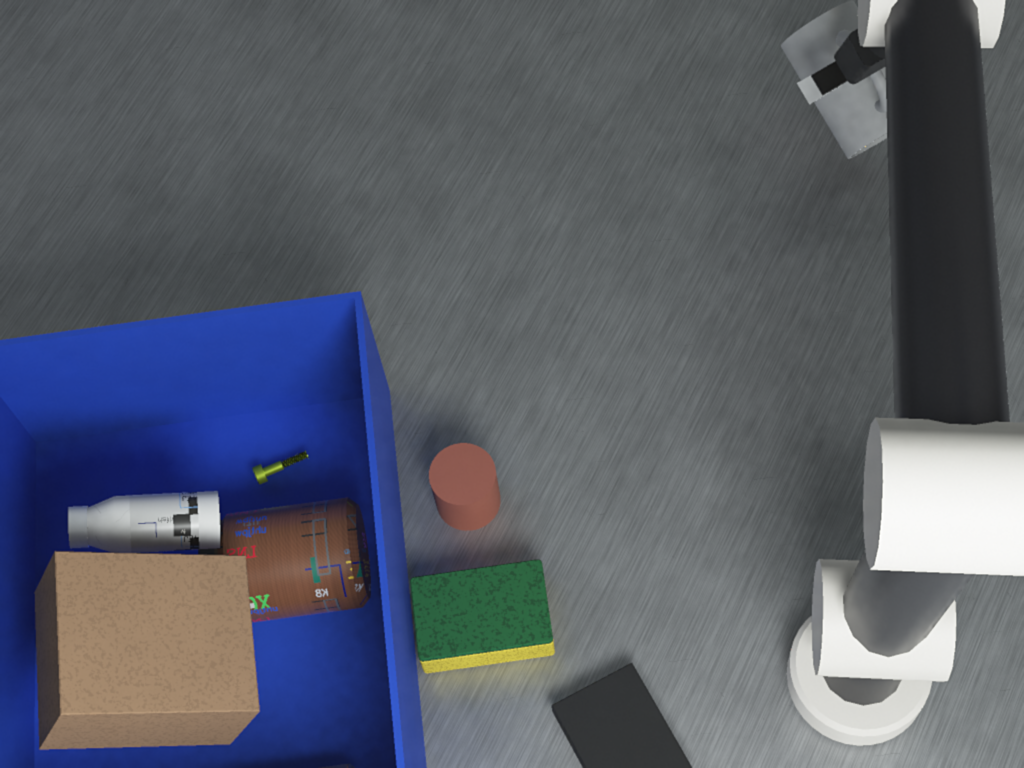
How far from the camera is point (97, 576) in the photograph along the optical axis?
3.754 ft

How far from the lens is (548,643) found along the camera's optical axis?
49.69 inches

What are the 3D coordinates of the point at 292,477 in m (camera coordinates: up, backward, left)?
(-0.076, -1.368, 0.178)

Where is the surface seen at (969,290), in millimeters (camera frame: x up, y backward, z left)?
(51, -926, -251)

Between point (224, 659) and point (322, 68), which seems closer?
point (224, 659)

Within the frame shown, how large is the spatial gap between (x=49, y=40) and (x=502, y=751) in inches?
31.43

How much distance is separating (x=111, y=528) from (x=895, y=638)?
55.3cm

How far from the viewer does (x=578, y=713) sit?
1.251 meters

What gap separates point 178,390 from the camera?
4.407 feet

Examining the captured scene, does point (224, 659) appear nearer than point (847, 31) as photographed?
Yes

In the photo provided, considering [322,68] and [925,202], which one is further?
[322,68]

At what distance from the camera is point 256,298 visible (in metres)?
1.446

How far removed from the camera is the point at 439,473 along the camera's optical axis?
1.305 metres

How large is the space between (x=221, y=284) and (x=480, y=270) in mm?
224

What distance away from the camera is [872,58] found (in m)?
1.243

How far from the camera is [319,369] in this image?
1.340 meters

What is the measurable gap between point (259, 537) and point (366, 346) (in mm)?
165
